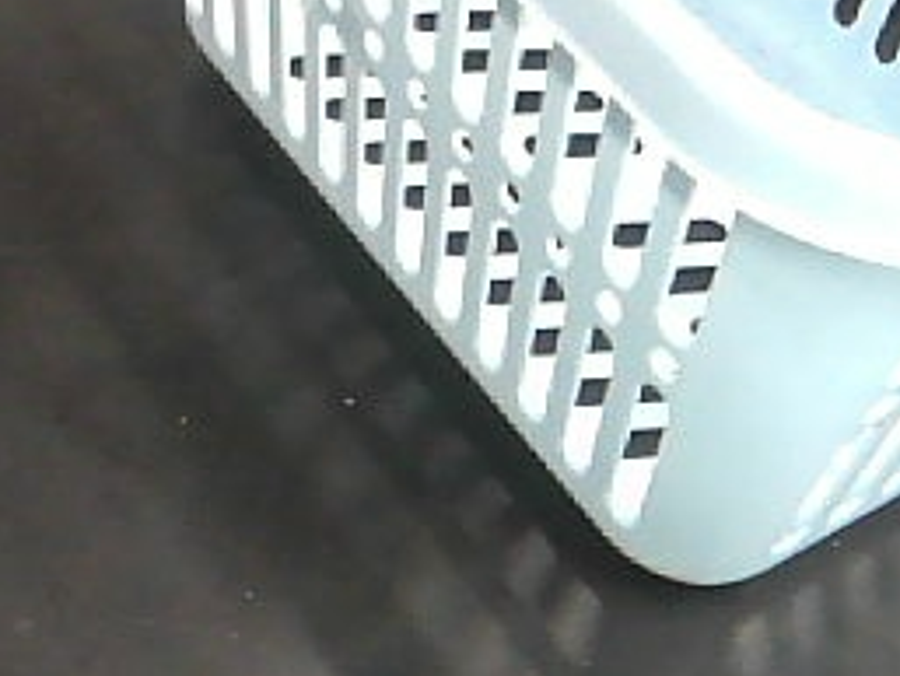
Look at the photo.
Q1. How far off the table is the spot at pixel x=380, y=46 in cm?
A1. Approximately 7.8 cm.

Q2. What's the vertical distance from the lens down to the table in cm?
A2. Approximately 32.0 cm.

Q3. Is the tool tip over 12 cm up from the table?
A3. Yes.

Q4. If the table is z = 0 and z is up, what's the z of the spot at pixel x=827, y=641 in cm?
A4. Approximately 0.0 cm.

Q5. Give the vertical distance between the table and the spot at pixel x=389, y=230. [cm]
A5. Approximately 3.0 cm.

